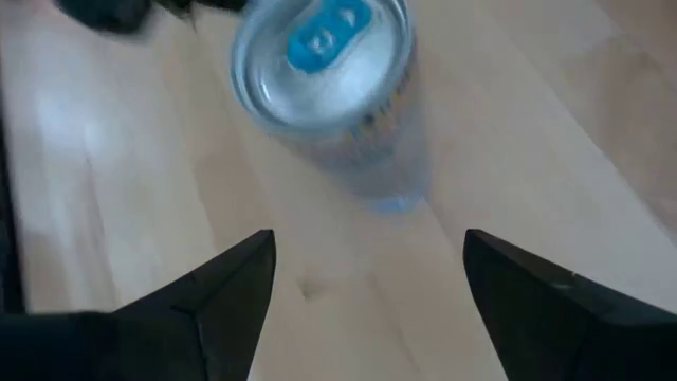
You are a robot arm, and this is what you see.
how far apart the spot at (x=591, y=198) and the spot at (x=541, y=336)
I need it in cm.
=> ~14.2 cm
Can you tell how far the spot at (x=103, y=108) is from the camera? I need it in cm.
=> ~30.9 cm
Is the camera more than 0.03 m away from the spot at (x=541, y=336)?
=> Yep
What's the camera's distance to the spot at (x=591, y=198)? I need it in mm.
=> ~178 mm
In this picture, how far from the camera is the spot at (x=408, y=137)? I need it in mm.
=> ~216 mm
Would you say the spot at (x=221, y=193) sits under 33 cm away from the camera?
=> Yep
